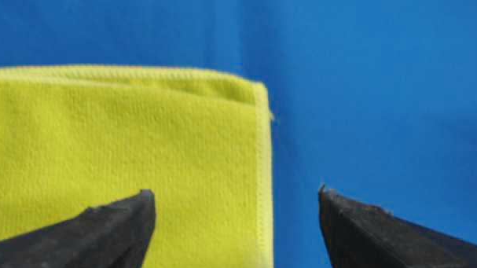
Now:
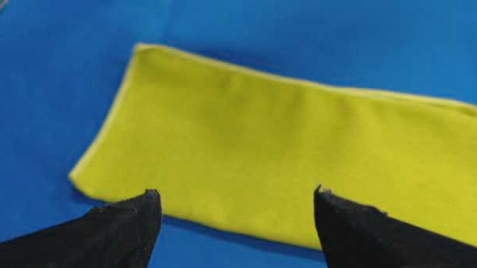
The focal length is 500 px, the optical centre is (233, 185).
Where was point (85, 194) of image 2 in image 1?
out of view
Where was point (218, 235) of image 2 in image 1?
out of view
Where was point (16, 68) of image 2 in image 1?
out of view
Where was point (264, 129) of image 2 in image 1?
out of view
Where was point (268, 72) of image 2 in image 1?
out of view
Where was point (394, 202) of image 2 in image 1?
out of view
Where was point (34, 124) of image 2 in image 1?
out of view
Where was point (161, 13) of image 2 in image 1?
out of view
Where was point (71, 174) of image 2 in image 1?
out of view
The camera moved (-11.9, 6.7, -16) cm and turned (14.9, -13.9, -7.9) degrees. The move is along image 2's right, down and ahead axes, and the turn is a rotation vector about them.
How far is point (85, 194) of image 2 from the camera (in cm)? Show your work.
Match in image 1: out of view, so can't triangulate
Depth by eye ≈ 34.6 cm
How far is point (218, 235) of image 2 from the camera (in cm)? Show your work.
Match in image 1: out of view, so can't triangulate
Depth by eye ≈ 33.7 cm
